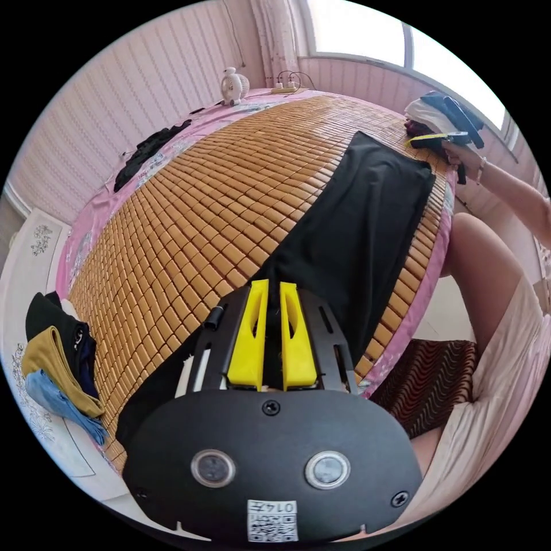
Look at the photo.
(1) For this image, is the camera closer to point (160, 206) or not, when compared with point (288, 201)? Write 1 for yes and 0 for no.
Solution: 0
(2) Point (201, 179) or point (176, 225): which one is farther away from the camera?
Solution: point (201, 179)
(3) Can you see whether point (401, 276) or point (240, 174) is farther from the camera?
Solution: point (240, 174)
